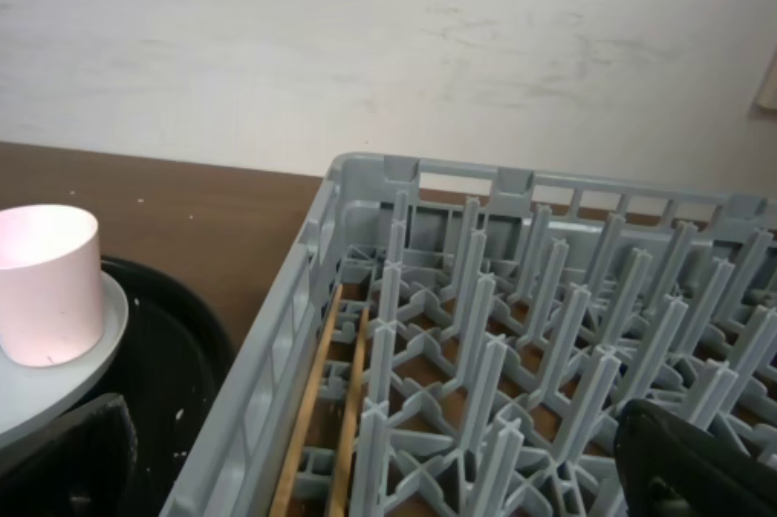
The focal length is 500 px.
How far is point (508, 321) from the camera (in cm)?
37.6
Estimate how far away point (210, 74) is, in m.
0.59
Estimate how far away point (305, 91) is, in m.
0.59
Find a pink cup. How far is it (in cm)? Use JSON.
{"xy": [23, 251], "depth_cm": 32.0}
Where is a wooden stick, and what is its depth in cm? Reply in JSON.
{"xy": [291, 461], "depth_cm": 25.4}
